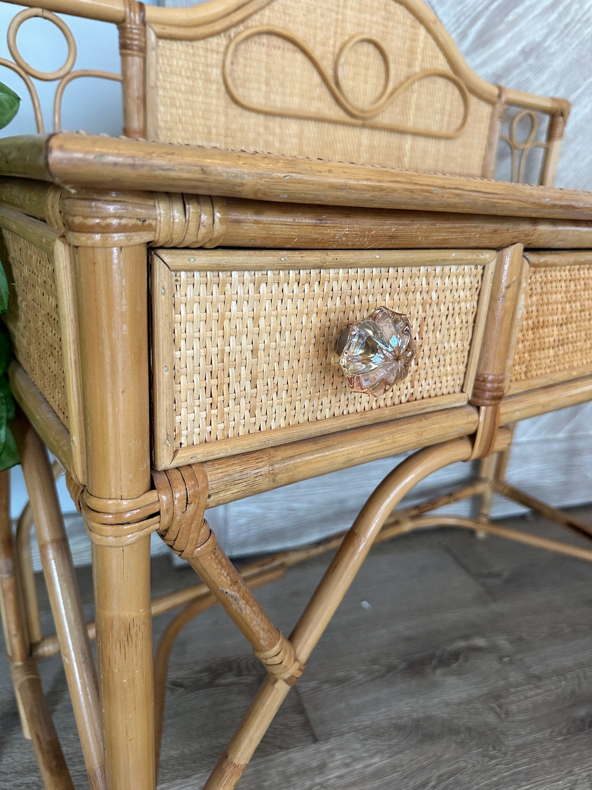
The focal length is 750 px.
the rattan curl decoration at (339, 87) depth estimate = 708 mm
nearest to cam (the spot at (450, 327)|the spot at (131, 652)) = the spot at (131, 652)
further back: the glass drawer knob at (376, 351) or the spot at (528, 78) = the spot at (528, 78)
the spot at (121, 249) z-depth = 346 mm
